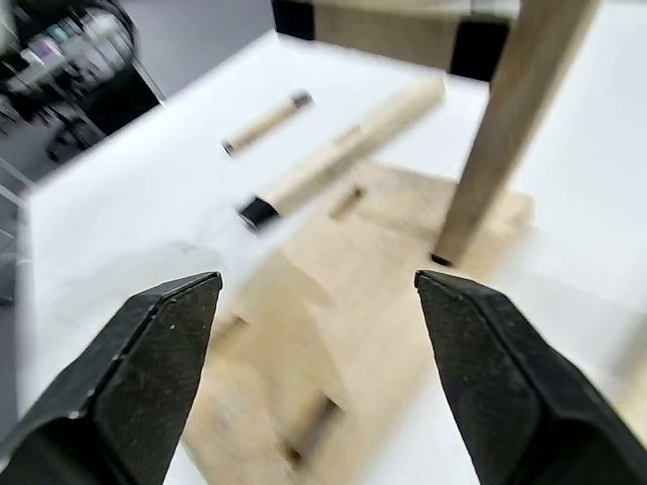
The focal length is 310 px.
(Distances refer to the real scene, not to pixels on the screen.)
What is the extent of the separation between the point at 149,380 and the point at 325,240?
6.86 inches

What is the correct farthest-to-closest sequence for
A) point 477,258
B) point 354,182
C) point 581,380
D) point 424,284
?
1. point 354,182
2. point 477,258
3. point 424,284
4. point 581,380

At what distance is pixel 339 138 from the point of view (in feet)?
1.013

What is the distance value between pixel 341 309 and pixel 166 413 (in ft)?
0.423

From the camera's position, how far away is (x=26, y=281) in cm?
38.5

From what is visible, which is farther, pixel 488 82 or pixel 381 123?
pixel 381 123

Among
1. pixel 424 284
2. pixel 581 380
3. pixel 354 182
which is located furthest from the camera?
pixel 354 182

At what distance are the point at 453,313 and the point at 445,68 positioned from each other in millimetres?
82

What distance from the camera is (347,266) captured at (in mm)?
207

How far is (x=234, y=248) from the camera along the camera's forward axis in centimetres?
28.9

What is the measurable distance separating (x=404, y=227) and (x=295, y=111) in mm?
278

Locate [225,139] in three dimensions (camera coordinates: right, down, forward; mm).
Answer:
(-133, -169, 427)

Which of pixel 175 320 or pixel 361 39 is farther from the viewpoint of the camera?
pixel 361 39

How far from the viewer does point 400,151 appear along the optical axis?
29.6 centimetres

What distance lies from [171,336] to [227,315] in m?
0.151

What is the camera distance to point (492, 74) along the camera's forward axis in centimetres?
9.7

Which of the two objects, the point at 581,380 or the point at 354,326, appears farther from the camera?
the point at 354,326

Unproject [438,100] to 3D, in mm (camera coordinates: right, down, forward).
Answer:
(120, -166, 317)

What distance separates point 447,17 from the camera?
92 mm

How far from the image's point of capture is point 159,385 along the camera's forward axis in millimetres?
66

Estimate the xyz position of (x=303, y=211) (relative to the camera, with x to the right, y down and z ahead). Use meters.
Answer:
(-0.017, -0.047, 0.288)

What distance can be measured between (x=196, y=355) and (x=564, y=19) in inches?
5.20

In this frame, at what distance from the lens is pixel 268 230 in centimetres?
28.8
